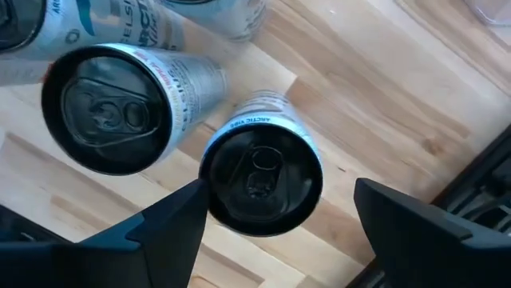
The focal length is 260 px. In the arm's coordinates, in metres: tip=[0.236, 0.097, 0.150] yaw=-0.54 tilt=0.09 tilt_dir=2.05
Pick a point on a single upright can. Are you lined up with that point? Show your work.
Single upright can: at (260, 176)
Where the gripper would land: (284, 182)
Error right in the image ~ -0.010 m
Error up in the image ~ 0.002 m
Image right, in the arm's axes = (cos(yaw), sin(yaw)) = (cos(-0.54), sin(-0.54)) = (0.858, -0.514)
Image up, in the arm's axes = (-sin(yaw), cos(yaw)) = (0.514, 0.858)
Move = error right * image right + error up * image up = -0.010 * (0.858, -0.514) + 0.002 * (0.514, 0.858) = (-0.008, 0.007) m
New position = tip + move = (0.236, 0.097) + (-0.008, 0.007) = (0.228, 0.104) m
Length of the move = sqrt((-0.008)**2 + 0.007**2) = 0.011 m
Lined up (within 0.02 m)? 0.011 < 0.02, so yes
